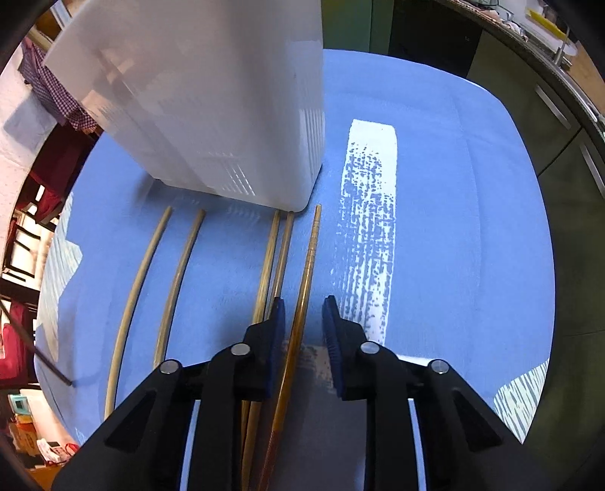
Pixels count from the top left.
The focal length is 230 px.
Q: Could you estimate how far pixel (422, 353) is from the camera in centimetres?
A: ~11.8 centimetres
Q: Say the depth of pixel (184, 356). (in centimetres)
A: ~13.1 centimetres
Q: Kindly provide the distance between pixel (233, 181) and pixel (237, 268). (in centimetres)
A: ~5.5 centimetres
Q: what is distance of pixel (237, 268) to the camera
(in centimetres)
A: ~14.7 centimetres
Q: What's the z-distance of pixel (238, 314) from the camera in centimetres?
A: ~13.7 centimetres
Q: Along the viewing direction, how far away is pixel (157, 350) in centimetres?
A: ~13.2 centimetres
